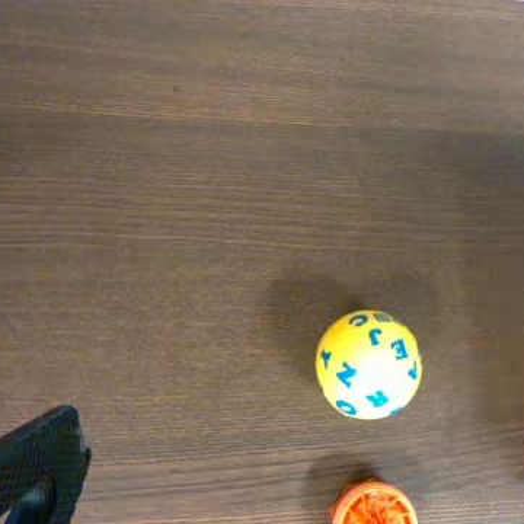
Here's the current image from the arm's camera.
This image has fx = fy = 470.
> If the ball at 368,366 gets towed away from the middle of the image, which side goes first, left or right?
right
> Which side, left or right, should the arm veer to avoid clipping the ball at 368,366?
left
